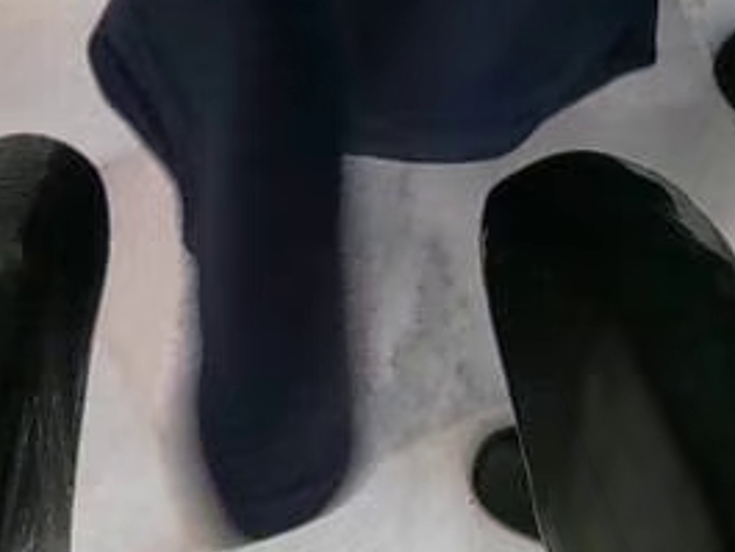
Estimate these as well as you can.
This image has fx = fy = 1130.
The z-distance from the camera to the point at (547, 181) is 0.096 m.
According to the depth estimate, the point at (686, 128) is 0.725 m from the camera.
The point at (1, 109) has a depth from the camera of 0.745 m.
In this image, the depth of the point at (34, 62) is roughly 0.747 m.
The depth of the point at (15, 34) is 0.748 m.
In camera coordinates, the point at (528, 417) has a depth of 0.095 m.
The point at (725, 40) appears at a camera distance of 0.727 m.
